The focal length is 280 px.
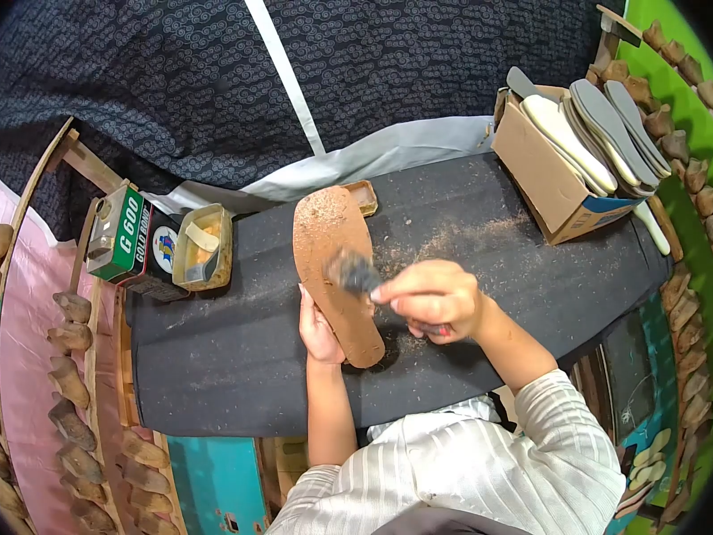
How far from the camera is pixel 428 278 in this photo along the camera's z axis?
0.670 feet

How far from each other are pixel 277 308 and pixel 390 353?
0.753 ft

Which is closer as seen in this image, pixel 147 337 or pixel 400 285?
pixel 400 285

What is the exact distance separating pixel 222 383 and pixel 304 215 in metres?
0.387

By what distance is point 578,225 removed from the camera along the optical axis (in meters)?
0.382

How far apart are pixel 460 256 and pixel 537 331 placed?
20.6 cm

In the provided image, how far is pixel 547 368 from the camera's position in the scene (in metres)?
0.279

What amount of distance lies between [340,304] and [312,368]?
0.308ft

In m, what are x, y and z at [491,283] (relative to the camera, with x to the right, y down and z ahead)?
(0.242, 0.028, 0.451)

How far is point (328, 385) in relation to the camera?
0.337m

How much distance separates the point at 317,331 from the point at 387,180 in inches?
14.72

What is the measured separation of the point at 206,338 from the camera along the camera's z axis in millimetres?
493

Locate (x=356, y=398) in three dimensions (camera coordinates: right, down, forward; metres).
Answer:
(0.001, 0.214, 0.414)

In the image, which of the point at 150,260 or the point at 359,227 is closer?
the point at 359,227

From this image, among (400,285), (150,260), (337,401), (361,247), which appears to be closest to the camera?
(400,285)

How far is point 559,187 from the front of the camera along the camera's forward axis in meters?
0.354

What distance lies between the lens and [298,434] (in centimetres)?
41.0

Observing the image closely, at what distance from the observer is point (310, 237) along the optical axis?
297 millimetres

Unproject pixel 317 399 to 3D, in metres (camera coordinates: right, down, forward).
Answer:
(-0.052, 0.179, 0.340)

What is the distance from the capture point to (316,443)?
1.119 ft

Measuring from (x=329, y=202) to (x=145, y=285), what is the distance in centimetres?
44.4

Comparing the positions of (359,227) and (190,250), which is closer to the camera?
(359,227)

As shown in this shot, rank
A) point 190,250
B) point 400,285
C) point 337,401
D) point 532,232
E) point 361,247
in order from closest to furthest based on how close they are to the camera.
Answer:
point 400,285 < point 361,247 < point 337,401 < point 532,232 < point 190,250
